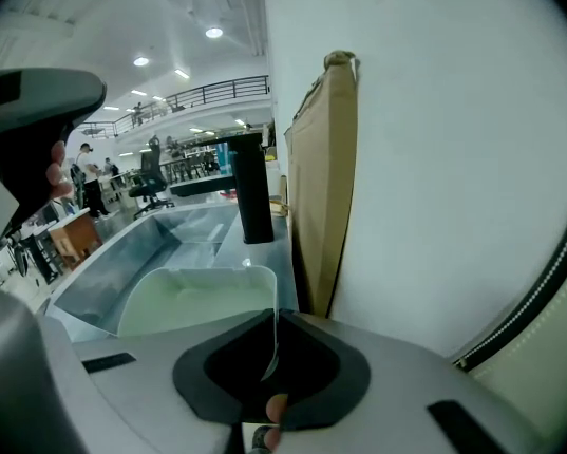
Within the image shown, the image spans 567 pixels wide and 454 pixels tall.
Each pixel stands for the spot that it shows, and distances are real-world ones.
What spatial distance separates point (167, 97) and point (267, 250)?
825.1 centimetres

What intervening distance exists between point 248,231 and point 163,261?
1.208ft

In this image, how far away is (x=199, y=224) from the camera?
486 mm

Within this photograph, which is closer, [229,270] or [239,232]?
[229,270]

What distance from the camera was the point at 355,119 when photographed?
76 millimetres

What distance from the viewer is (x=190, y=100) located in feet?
15.946

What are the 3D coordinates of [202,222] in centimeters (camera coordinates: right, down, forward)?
(-26.6, -1.6, 48.6)

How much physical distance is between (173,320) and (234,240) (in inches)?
6.77

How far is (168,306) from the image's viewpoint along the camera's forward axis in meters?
0.169

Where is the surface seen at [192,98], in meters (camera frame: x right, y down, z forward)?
(-3.620, -5.177, 4.822)

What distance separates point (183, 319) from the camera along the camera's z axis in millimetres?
158

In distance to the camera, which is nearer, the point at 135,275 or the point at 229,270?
the point at 229,270

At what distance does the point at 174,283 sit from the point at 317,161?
0.759 feet

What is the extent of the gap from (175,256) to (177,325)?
1.200ft

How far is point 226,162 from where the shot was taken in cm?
240.1

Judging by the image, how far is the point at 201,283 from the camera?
0.188 metres

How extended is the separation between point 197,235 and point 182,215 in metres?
0.086

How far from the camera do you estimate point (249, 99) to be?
17.083 feet

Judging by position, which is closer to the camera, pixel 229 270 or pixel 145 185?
pixel 229 270

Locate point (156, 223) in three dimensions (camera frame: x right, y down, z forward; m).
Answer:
(-0.456, -0.014, 0.481)

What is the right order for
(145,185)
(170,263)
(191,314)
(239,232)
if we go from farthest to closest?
(145,185) > (170,263) > (239,232) > (191,314)

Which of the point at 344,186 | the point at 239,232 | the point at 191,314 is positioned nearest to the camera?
the point at 344,186

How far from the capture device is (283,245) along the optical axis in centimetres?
26.8
